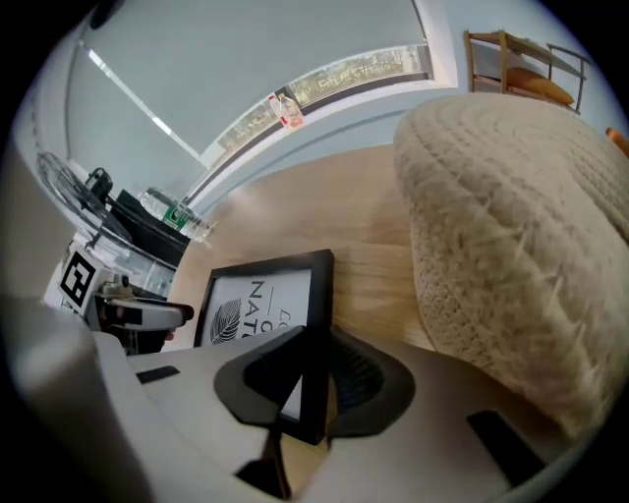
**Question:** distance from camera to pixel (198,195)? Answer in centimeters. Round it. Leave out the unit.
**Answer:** 132

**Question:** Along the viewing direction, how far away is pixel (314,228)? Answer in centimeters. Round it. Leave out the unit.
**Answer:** 17

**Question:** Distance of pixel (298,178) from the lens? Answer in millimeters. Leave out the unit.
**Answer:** 244

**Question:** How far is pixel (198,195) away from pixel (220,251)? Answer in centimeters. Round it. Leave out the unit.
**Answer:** 167

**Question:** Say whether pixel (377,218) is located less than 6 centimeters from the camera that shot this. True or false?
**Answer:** False

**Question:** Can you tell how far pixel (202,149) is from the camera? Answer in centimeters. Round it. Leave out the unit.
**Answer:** 96

